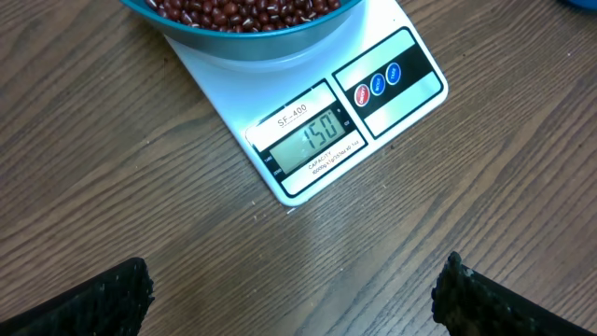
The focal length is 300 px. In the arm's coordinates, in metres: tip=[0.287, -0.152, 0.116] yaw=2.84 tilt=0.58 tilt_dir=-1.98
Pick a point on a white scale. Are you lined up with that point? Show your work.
White scale: pixel (313, 106)
Going straight down, the gripper lands at: (286, 235)
Error right in the picture ≈ 0.017 m
Error up in the picture ≈ 0.089 m
Picture right, in the arm's axes = (cos(yaw), sin(yaw)) = (cos(2.84), sin(2.84)) = (-0.955, 0.297)
Picture up, in the arm's axes = (-sin(yaw), cos(yaw)) = (-0.297, -0.955)
Move = error right × picture right + error up × picture up = 0.017 × (-0.955, 0.297) + 0.089 × (-0.297, -0.955) = (-0.043, -0.080) m
Goal = tip + move = (0.287, -0.152) + (-0.043, -0.080) = (0.244, -0.232) m
Length of the move = √((-0.043)² + (-0.080)²) = 0.091 m
Lined up (within 0.02 m)? 0.091 ≥ 0.02, so no
